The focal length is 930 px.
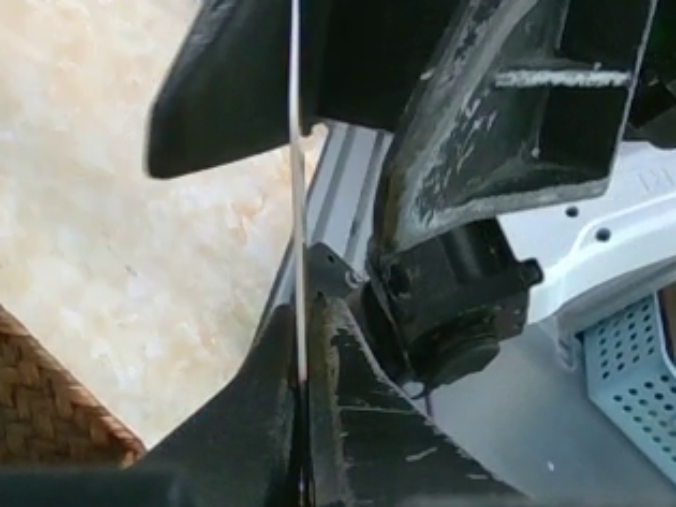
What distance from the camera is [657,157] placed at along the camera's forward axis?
0.488 metres

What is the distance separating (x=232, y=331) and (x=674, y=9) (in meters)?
0.323

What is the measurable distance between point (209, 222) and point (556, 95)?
0.407 m

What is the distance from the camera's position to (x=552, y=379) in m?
0.827

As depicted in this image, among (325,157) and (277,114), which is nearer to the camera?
(277,114)

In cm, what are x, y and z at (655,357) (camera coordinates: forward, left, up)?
(81.7, -27.5, -8.9)

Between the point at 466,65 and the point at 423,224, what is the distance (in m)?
0.026

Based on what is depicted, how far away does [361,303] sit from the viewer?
0.532 m

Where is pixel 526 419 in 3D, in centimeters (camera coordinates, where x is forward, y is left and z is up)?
(74.8, -14.9, -13.1)

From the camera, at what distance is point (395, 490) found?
77 millimetres

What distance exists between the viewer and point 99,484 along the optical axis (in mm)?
34

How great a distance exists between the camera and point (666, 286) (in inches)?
34.12

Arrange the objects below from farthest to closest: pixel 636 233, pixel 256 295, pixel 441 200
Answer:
pixel 256 295, pixel 636 233, pixel 441 200

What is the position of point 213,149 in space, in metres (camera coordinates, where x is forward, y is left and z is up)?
(0.159, 0.022, 0.018)

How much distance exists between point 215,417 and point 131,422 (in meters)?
0.369

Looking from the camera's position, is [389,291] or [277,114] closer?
[277,114]

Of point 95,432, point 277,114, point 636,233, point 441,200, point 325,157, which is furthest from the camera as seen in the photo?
point 325,157

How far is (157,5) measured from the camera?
653mm

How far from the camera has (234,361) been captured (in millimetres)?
528

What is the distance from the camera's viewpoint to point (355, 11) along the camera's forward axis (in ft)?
0.653

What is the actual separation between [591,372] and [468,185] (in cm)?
74.4

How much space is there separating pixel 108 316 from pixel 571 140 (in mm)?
331

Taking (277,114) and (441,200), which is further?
(277,114)
